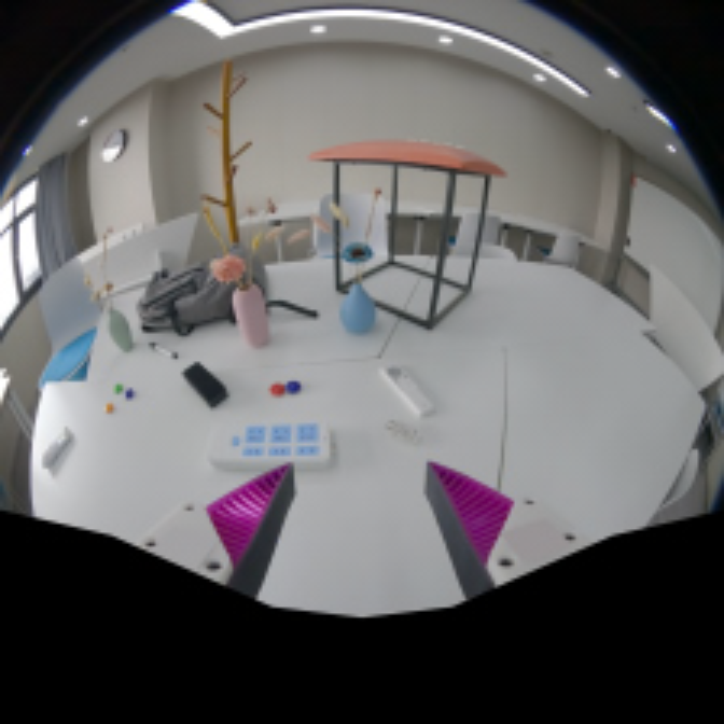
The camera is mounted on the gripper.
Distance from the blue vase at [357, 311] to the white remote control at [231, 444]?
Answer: About 16.5 inches
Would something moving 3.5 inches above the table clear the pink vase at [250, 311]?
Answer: Nope
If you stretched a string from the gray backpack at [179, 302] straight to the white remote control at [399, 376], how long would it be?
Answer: About 25.5 inches
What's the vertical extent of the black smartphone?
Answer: About 1.3 inches
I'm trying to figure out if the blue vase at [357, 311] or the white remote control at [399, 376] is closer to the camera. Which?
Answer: The white remote control
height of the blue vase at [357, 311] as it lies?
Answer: About 4.5 inches
